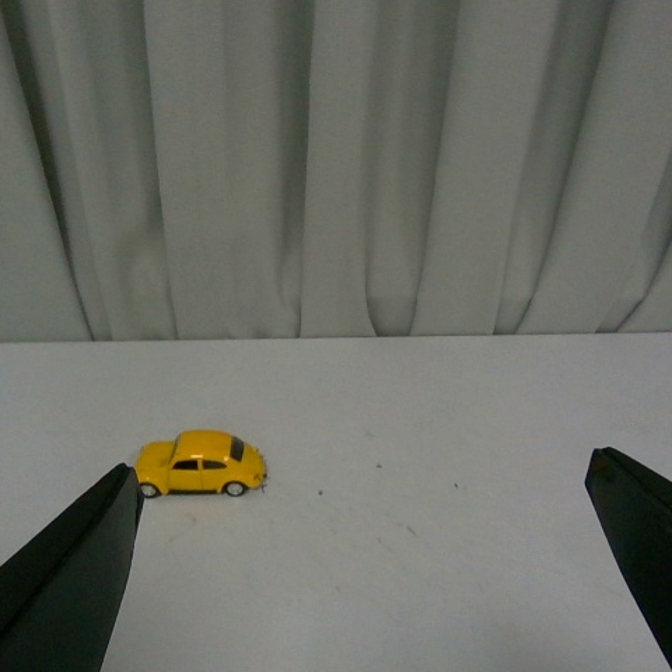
Taken left-right from the claw, the toy at (207, 461) is located three inches left.
In the pointing direction, the distance still to close between the jaws and the toy at (207, 461) is nine inches.
